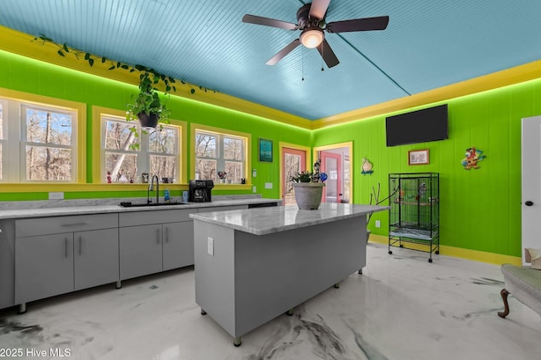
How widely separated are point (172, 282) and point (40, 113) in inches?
100

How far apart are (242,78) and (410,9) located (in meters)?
2.19

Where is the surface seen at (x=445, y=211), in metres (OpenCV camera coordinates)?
(2.89, 0.52, 3.85)

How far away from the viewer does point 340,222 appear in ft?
8.68

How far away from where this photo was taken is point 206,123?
4065mm

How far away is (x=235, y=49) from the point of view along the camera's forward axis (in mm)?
2780

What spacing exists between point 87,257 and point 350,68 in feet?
12.6

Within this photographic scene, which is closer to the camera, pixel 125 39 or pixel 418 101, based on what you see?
pixel 125 39

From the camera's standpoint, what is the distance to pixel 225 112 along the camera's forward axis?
14.1ft

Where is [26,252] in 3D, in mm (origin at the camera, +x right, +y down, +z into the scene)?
(-2238, 664, 2167)

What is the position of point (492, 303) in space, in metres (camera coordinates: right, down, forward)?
(2.18, 1.21, 2.27)

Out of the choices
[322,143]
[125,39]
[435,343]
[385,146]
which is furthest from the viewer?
[322,143]

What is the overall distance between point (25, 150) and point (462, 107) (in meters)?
5.96

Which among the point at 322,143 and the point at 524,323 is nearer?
the point at 524,323

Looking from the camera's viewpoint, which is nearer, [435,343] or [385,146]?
[435,343]

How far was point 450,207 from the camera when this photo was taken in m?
3.80

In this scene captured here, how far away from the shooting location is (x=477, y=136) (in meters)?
3.56

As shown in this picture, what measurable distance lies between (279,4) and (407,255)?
3.91m

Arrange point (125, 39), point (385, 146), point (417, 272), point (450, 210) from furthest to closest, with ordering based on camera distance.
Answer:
point (385, 146), point (450, 210), point (417, 272), point (125, 39)

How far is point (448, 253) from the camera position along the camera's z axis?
378cm

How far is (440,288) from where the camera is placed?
8.62 ft

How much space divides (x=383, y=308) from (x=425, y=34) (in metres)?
2.82

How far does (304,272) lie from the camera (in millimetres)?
2198
